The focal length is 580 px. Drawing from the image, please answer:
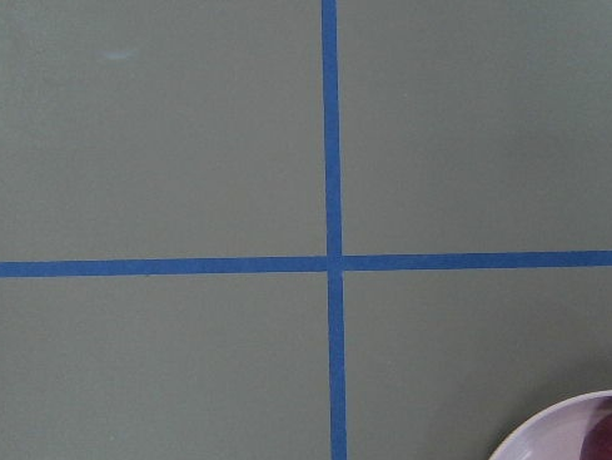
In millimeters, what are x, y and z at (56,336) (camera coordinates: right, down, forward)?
(-165, 70, 386)

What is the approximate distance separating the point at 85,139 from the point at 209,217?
10.0 centimetres

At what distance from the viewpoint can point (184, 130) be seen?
38.9cm

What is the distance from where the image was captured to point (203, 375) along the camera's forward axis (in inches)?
15.07

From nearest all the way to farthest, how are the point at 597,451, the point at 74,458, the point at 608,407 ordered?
1. the point at 597,451
2. the point at 608,407
3. the point at 74,458

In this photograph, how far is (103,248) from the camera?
15.26 inches

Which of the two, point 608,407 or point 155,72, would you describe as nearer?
point 608,407

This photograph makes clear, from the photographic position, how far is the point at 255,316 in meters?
0.383

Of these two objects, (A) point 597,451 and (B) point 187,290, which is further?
(B) point 187,290

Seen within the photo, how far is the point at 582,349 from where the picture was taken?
1.239ft

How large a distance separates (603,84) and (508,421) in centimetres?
23.0

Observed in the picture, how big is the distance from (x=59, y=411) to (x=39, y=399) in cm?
1.6

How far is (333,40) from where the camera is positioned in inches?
15.33

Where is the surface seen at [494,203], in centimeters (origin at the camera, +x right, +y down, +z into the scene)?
(12.5, -1.7, 38.3)

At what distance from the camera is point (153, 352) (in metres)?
0.384

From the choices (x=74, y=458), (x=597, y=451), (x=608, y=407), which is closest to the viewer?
(x=597, y=451)

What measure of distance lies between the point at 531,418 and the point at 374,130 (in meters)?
0.212

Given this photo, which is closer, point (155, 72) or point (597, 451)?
point (597, 451)

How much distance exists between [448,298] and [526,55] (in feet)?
0.559

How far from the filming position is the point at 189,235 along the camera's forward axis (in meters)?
0.387

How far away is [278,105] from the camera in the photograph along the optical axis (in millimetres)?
388

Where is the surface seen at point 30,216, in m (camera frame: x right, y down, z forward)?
(-0.185, -0.009, 0.390)

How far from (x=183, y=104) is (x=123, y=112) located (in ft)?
0.135
